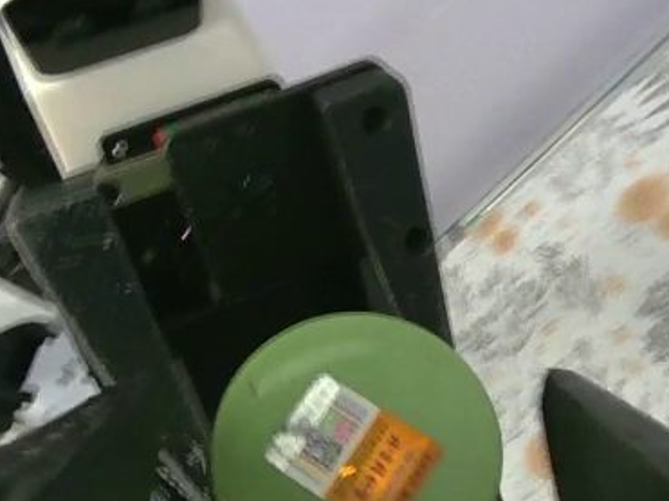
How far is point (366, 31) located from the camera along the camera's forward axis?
0.73m

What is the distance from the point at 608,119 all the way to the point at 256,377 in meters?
0.65

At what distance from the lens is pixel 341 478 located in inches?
4.95

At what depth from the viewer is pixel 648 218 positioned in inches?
24.29

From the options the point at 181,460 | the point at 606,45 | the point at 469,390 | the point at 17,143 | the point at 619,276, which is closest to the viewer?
the point at 469,390

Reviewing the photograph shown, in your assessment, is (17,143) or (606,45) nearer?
(17,143)

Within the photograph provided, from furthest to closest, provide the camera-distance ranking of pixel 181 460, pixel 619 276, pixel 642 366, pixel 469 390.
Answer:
pixel 619 276
pixel 642 366
pixel 181 460
pixel 469 390

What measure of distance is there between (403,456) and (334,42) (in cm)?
64.6

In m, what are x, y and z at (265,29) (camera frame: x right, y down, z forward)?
(-0.061, -0.198, 0.714)

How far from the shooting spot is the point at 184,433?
0.594ft

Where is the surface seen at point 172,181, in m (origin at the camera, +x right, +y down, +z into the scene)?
(-0.041, -0.017, 0.201)

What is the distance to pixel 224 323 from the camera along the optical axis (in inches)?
8.54

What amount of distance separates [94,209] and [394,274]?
7.3 cm

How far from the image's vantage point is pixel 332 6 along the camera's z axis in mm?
711

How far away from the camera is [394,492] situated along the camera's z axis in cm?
12.5

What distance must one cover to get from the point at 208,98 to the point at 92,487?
0.385ft

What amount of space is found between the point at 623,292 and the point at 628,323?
0.03m

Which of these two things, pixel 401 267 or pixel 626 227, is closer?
pixel 401 267

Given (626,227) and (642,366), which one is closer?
(642,366)

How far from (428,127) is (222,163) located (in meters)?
0.63

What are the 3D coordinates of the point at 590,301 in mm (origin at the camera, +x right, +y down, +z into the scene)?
(206, 42, 621)

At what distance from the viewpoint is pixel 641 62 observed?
716 mm

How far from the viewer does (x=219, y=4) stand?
0.644 ft
